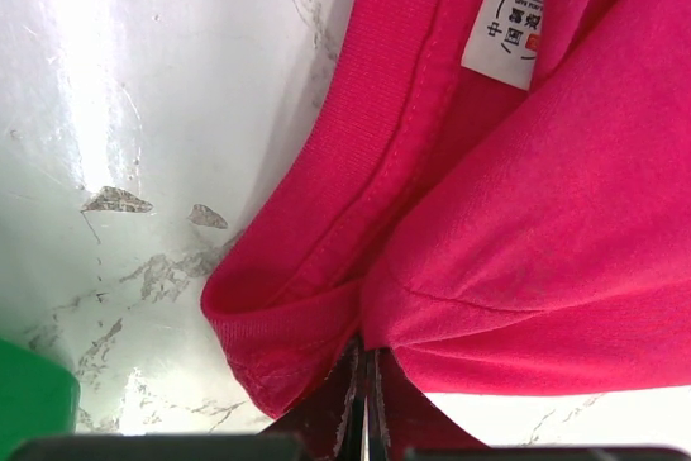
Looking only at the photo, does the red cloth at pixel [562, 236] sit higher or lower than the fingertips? Higher
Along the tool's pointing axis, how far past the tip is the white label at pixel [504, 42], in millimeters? 28mm
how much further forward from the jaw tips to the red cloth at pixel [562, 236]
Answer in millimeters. 14mm
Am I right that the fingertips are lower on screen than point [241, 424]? No
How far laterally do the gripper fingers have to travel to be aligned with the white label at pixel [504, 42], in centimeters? 3.1cm to the right
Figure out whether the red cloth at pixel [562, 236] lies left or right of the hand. Right
